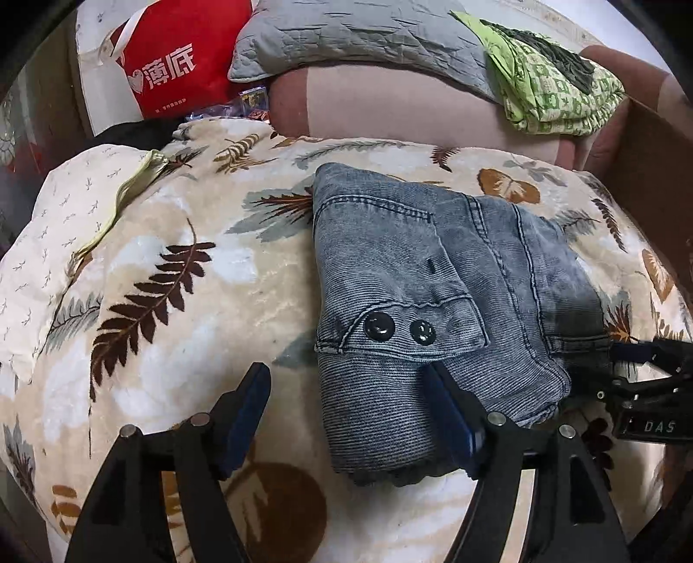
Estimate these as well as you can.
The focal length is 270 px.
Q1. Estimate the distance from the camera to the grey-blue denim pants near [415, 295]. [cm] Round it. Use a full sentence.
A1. The grey-blue denim pants near [415, 295] sit 14 centimetres from the camera.

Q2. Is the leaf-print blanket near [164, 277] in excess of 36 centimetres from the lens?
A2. No

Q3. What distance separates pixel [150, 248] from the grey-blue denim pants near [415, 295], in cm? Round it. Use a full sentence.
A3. The direct distance between pixel [150, 248] and the grey-blue denim pants near [415, 295] works out to 23 centimetres.

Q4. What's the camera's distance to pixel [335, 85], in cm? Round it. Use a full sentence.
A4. Relative to the camera, pixel [335, 85] sits at a depth of 42 centimetres.

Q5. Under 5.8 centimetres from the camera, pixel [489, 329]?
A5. No

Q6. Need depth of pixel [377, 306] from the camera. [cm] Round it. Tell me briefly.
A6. The camera sees pixel [377, 306] at a depth of 12 centimetres.

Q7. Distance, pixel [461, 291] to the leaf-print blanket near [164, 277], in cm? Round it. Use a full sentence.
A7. The distance from pixel [461, 291] to the leaf-print blanket near [164, 277] is 23 centimetres.

